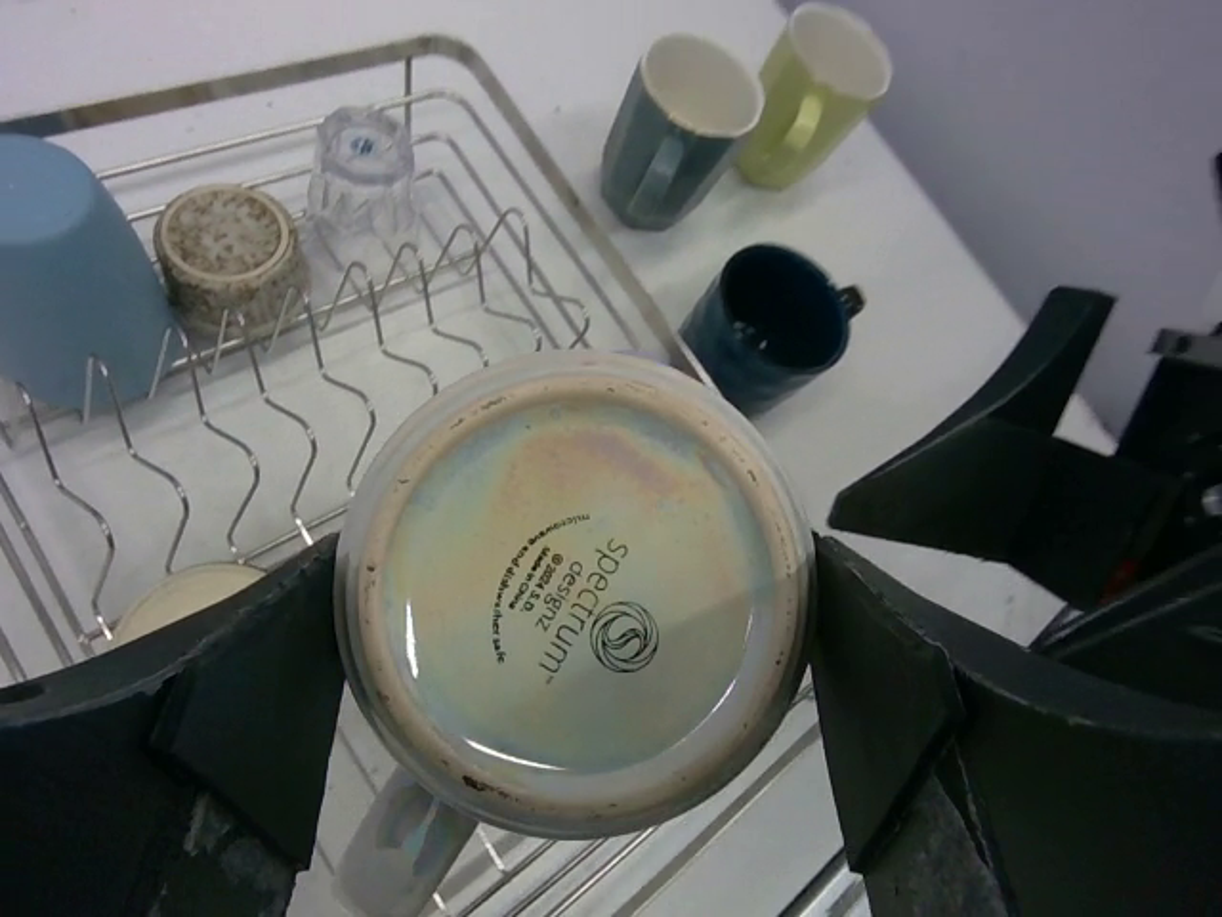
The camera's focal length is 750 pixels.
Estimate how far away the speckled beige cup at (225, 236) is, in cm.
37.0
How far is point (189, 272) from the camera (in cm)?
35.0
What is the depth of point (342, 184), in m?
0.37
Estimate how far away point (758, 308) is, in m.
0.50
